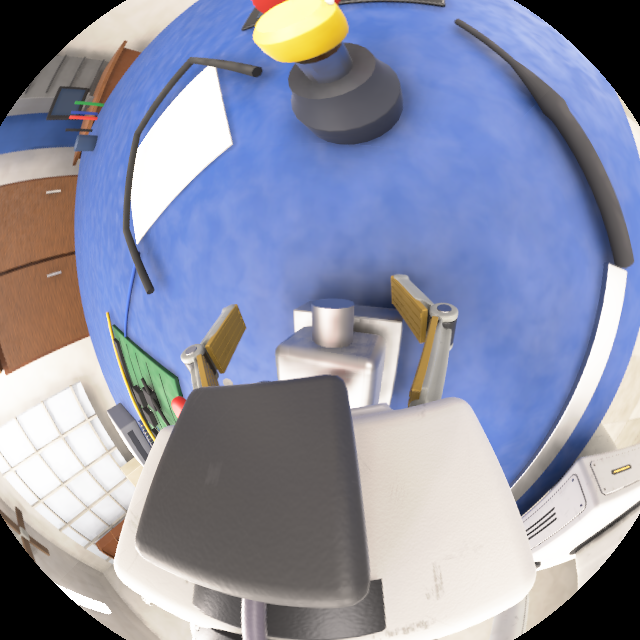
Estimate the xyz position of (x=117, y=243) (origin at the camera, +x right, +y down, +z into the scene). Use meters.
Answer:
(-0.509, -0.192, 0.382)

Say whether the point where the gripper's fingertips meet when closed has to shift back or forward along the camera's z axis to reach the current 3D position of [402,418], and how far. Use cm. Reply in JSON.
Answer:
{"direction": "back", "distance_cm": 12.5}

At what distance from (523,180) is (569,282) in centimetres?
9.9

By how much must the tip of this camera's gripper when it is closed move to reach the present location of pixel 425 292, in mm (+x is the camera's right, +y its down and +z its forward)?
(93, -13, 2)

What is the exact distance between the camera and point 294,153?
177 millimetres

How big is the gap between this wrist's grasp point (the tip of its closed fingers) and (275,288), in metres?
0.075

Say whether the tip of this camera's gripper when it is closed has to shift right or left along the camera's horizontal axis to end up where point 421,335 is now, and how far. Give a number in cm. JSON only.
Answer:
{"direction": "right", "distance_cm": 6.5}

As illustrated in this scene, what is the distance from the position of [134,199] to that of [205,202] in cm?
25.7

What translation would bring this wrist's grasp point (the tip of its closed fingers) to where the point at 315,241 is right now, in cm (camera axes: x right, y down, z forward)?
(0.0, -6.2, 2.6)

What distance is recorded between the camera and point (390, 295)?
0.187m

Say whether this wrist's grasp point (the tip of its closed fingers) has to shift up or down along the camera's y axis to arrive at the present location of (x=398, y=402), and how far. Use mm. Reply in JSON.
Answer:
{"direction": "down", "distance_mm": 96}

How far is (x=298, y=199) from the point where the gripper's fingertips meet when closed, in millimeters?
106

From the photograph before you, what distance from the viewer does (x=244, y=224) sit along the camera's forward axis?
22.2cm

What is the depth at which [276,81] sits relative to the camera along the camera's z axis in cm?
15.1

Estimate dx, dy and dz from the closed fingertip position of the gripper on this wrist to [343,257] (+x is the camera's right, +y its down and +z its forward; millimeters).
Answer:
(25, -45, 21)

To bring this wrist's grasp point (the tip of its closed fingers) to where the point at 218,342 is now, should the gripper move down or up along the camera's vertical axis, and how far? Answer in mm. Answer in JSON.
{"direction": "down", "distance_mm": 25}

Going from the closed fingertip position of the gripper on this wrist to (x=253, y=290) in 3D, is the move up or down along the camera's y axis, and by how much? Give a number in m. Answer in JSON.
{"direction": "up", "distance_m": 0.022}

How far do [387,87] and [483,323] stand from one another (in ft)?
0.674

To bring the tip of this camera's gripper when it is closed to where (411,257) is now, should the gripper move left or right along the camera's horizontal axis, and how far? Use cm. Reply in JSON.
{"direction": "right", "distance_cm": 8.0}

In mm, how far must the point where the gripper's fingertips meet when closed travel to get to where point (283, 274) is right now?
69
